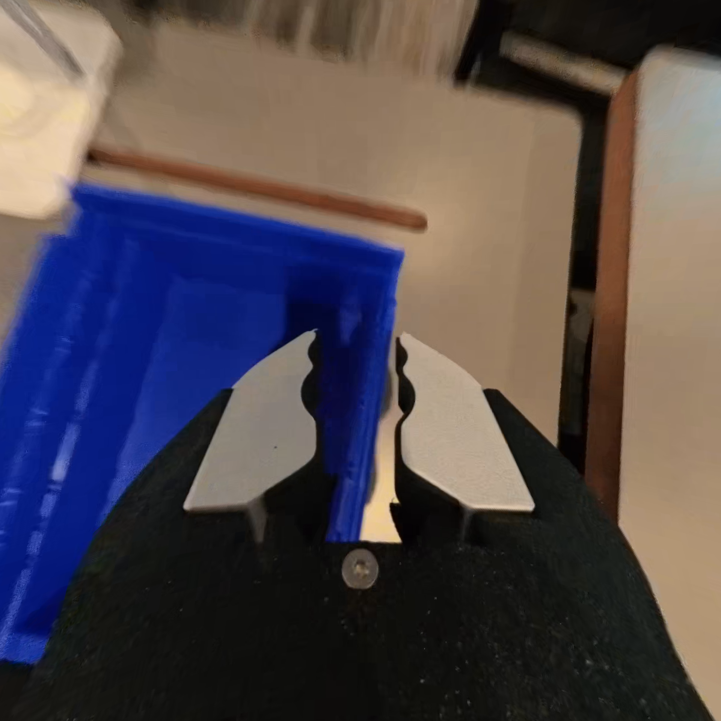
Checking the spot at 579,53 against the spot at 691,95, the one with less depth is the spot at 691,95.
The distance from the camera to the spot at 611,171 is 0.280 m.
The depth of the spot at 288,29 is 1.164 m.
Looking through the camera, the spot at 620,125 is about 0.282 m away.
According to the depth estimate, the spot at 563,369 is 0.293 m from the camera.
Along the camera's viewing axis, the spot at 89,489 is 0.228 m out.
